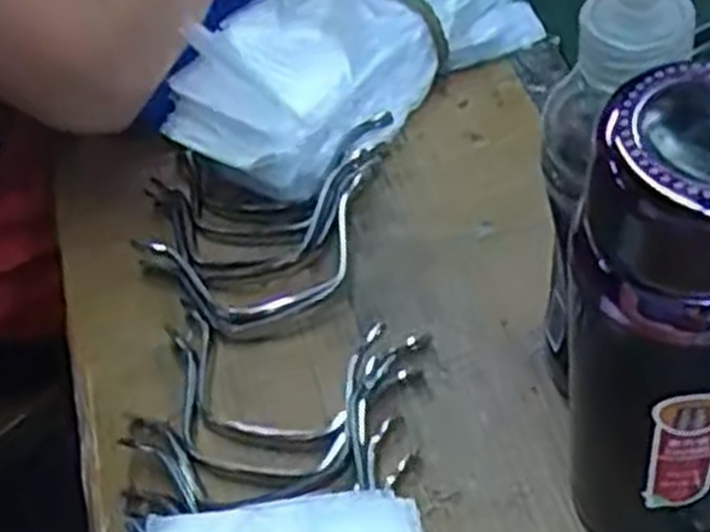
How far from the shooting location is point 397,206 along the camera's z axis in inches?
23.18

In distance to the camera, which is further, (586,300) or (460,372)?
(460,372)

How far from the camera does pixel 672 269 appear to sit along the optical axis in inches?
10.81

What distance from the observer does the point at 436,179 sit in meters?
0.598

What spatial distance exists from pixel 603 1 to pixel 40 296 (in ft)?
1.512

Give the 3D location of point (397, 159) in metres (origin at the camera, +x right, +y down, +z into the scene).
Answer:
(0.028, -0.067, 0.612)

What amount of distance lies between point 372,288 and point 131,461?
0.525 feet

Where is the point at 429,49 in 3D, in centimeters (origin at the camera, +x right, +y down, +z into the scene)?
(4.8, -13.8, 62.2)

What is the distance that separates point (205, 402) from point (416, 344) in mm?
120

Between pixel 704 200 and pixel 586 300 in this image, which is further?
pixel 586 300

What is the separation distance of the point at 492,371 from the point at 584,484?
0.106 m

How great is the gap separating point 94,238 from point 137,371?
0.092 meters

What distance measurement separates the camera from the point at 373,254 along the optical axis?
0.575 metres

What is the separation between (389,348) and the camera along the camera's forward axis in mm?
510

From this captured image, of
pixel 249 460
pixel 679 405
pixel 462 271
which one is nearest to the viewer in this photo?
pixel 679 405

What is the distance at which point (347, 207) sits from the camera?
1.888 ft

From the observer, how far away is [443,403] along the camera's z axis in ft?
1.657

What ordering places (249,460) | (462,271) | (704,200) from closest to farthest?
1. (704,200)
2. (249,460)
3. (462,271)

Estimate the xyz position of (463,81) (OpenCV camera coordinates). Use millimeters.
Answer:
(75, -126, 662)

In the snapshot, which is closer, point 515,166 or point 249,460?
point 249,460

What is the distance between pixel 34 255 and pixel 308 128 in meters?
0.236

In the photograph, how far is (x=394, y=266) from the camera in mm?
564

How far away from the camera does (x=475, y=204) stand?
1.874 ft
